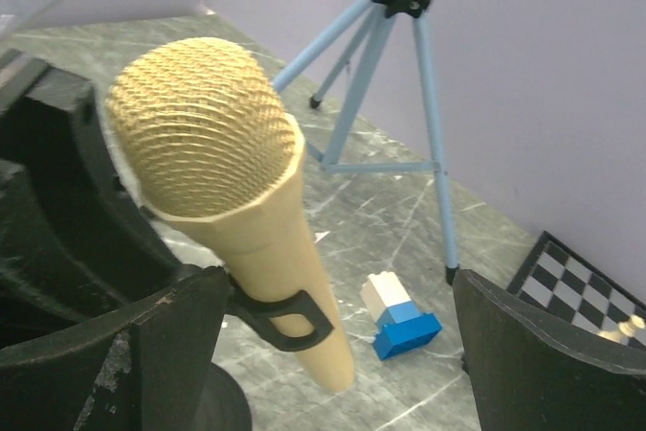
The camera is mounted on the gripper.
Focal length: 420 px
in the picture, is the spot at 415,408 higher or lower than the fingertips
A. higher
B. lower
B

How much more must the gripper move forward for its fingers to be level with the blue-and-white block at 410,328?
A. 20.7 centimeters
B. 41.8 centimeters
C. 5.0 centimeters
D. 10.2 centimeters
D

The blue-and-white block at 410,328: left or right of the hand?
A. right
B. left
A

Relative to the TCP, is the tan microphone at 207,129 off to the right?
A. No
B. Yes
A

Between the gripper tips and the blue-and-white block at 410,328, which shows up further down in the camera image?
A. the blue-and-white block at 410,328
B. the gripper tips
A

